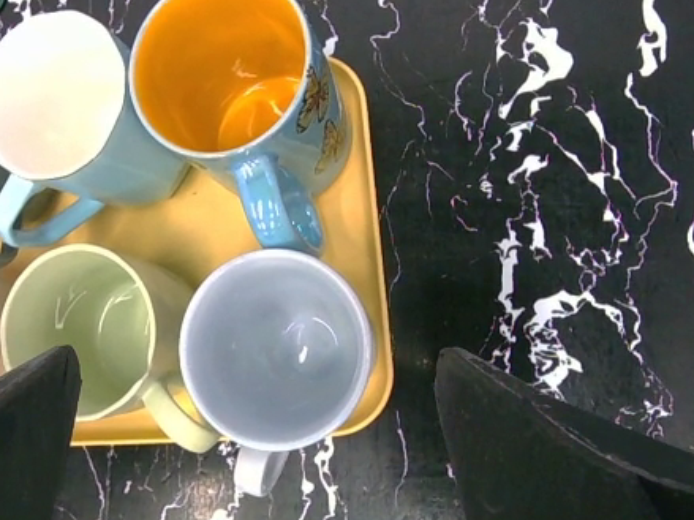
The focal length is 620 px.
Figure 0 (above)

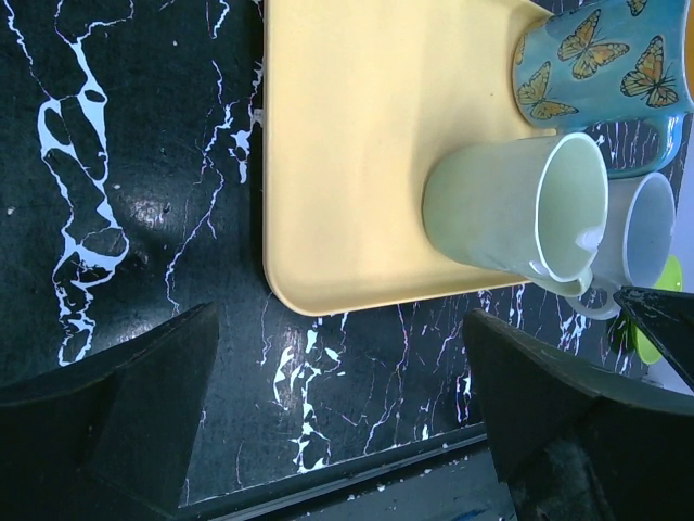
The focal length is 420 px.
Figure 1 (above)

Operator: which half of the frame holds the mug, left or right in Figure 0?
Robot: Left.
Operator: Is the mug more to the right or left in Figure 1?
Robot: Right.
